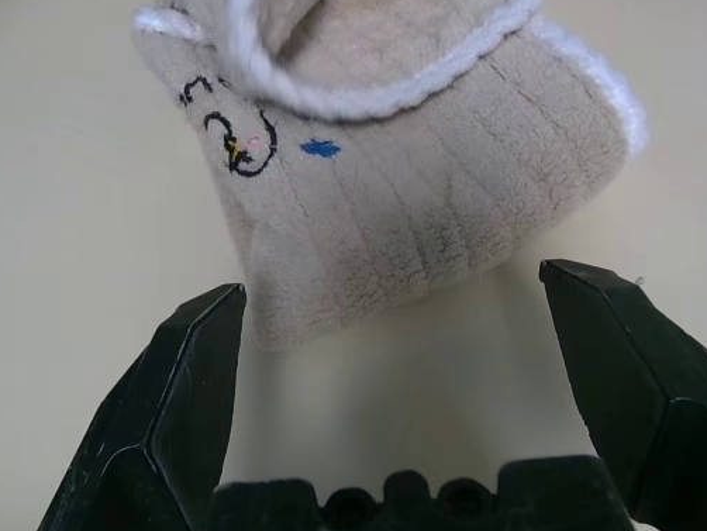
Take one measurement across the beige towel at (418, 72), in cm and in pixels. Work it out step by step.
Actual span ≈ 12.2 cm
Endpoints: (206, 156), (548, 21)
Span in the image = √((548 - 206)² + (156 - 21)²) = 368 px
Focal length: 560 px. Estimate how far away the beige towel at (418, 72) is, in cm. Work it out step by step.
Distance from the camera = focal length · actual span / span in the image = 560 · 12.2 / 368 = 18.6 cm
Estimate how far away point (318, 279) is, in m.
0.160
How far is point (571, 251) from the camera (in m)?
0.166
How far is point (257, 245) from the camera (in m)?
0.165
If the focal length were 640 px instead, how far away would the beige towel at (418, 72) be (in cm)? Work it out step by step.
Distance from the camera = focal length · actual span / span in the image = 640 · 12.2 / 368 = 21.2 cm
